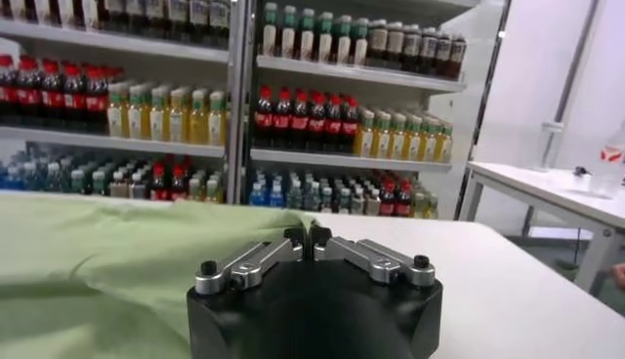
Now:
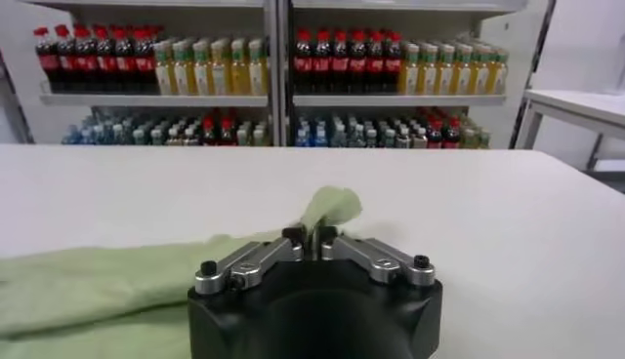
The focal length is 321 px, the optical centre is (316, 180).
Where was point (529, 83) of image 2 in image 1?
[471, 155]
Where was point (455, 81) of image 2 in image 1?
[406, 148]
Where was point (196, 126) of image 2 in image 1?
[145, 171]
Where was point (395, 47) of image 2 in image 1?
[352, 112]
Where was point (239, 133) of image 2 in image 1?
[192, 182]
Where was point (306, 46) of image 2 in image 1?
[267, 103]
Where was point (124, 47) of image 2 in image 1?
[75, 84]
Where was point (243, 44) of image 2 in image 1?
[205, 94]
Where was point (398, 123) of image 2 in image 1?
[353, 183]
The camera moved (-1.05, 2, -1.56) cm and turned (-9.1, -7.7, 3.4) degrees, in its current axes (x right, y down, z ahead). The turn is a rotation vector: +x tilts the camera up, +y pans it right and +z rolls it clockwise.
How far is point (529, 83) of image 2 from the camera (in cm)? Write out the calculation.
Same point in image 1: (471, 155)
Lens distortion: small
With the camera's turn undone = (471, 155) rotated by (9.1, 7.7, -3.4) degrees = (530, 87)
Shift in y = 87 − 83 = 4 px, too small to triangulate
Depth ≈ 115.8 cm
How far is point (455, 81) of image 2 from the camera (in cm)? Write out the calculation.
Same point in image 1: (406, 148)
Lens distortion: small
With the camera's turn undone = (406, 148) rotated by (9.1, 7.7, -3.4) degrees = (455, 85)
Shift in y = 85 − 81 = 4 px, too small to triangulate
Depth ≈ 126.1 cm
